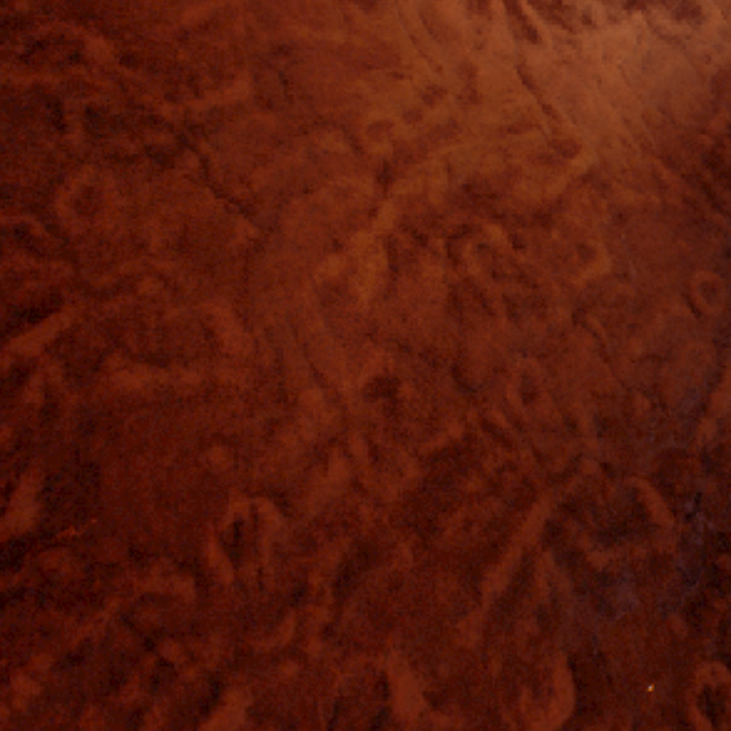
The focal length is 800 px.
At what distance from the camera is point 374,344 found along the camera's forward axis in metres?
2.37

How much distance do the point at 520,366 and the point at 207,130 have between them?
4.03 feet

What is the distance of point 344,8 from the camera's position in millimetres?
2829

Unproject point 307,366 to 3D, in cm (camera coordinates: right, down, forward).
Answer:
(-15, -1, 226)

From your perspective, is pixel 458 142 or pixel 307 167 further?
pixel 458 142

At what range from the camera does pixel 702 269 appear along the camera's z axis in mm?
2984

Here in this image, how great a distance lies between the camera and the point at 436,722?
2.05 meters

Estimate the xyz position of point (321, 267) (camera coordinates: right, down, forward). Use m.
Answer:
(-0.12, -0.31, 2.38)

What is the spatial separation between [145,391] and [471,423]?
0.91 meters

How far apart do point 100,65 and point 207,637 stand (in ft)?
5.32

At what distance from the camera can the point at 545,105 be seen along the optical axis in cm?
304

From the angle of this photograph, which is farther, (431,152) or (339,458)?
(431,152)

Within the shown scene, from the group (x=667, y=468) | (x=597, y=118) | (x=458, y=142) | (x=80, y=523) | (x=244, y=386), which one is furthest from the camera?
(x=597, y=118)

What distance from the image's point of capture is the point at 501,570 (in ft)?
7.33

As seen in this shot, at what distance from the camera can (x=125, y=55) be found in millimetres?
2407

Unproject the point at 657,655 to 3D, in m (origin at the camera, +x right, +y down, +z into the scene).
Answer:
(0.83, 0.79, 2.34)

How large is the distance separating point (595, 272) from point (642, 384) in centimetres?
42

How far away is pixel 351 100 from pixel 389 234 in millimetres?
533

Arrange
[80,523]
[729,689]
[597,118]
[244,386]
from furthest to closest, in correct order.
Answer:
[597,118] > [729,689] > [244,386] > [80,523]

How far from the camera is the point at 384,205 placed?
2.55 metres

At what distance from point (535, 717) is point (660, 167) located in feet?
6.93

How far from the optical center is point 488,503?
2315 millimetres

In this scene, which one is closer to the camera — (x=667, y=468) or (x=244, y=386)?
(x=244, y=386)
